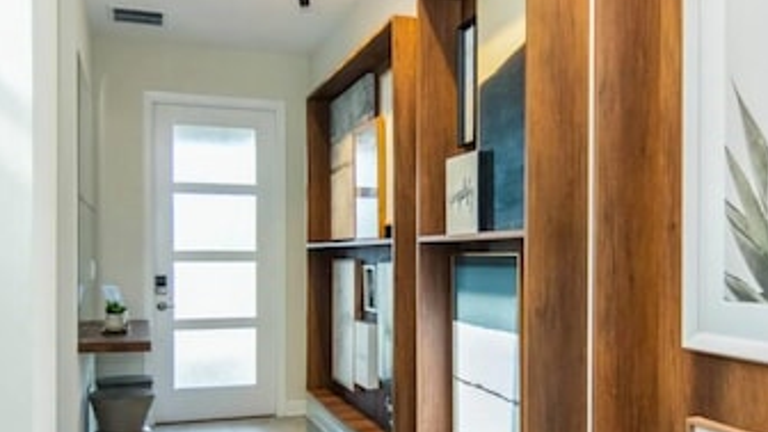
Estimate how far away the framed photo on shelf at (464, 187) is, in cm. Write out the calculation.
Endpoints: (467, 151), (467, 234)
Physical span ≈ 27.6 cm
Apparent span = 234 − 151 = 83 px
Focal length ≈ 760 px
Depth = focal length × physical span / apparent span = 760 × 27.6 / 83 = 252.7 cm
